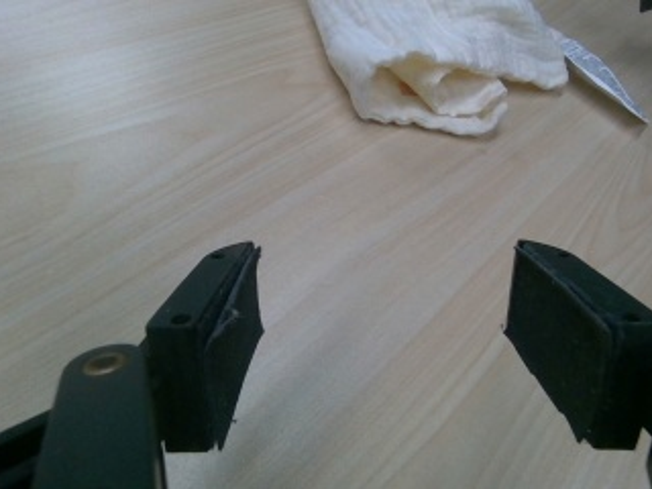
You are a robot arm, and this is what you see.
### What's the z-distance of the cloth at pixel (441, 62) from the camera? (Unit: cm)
Roughly 23.2 cm.

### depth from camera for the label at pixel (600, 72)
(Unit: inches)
Roughly 11.9 in.

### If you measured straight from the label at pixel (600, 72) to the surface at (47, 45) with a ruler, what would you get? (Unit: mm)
Roughly 342 mm.

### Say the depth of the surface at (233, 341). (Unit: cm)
Roughly 8.5 cm.

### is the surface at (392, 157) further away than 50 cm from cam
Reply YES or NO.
NO.

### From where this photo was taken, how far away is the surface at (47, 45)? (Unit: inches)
Roughly 9.0 in.

